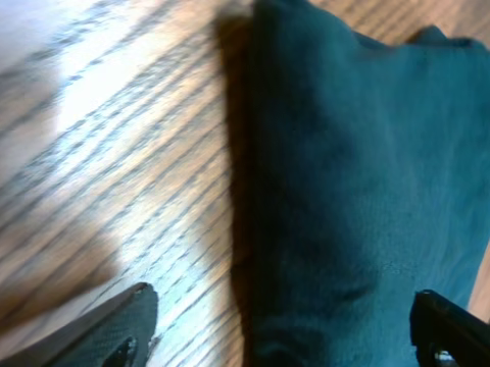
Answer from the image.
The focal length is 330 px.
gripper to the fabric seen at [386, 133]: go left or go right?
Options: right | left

right

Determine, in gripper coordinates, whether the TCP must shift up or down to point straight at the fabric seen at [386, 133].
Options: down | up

up

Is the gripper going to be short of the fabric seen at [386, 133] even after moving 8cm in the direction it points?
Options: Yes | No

No

